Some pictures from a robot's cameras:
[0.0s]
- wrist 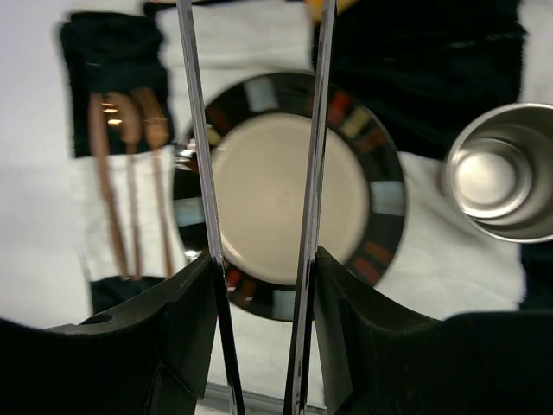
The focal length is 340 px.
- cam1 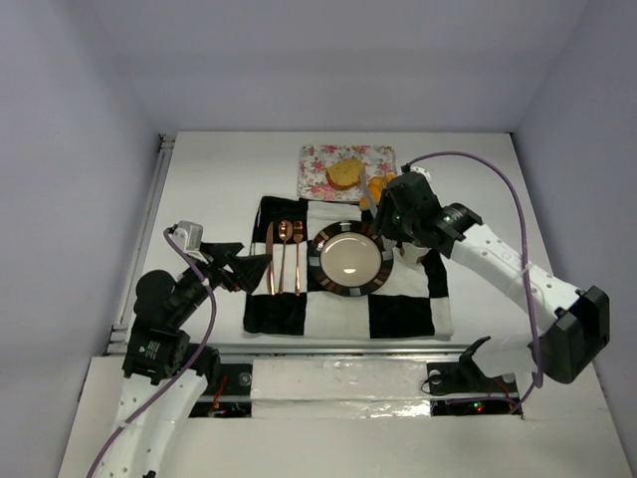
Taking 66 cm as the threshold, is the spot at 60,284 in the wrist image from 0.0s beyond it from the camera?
No

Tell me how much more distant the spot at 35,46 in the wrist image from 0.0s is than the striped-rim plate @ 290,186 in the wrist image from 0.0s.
10.2 cm

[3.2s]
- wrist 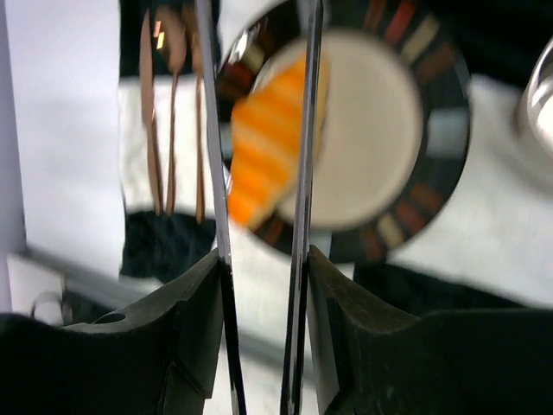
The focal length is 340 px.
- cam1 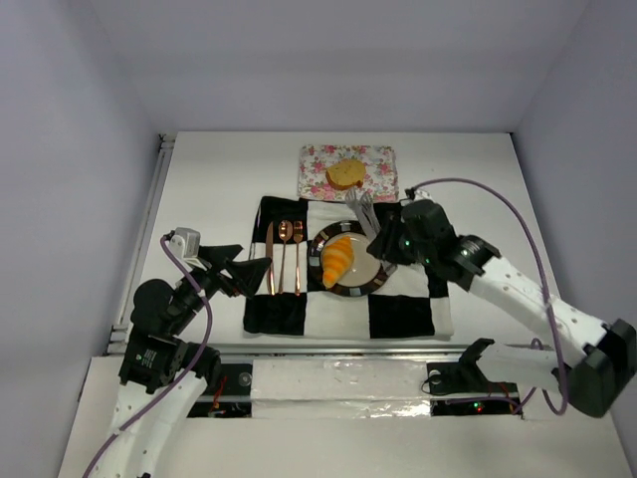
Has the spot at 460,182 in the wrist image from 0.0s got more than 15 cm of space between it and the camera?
Yes

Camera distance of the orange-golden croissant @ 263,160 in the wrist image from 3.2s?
26.4 cm

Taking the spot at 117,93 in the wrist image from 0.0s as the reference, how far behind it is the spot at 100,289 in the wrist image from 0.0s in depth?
6.1 cm

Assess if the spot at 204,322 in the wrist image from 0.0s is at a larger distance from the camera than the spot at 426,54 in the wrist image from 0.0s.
No

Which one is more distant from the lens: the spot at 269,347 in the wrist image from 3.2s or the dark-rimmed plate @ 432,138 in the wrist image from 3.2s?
The spot at 269,347 in the wrist image from 3.2s

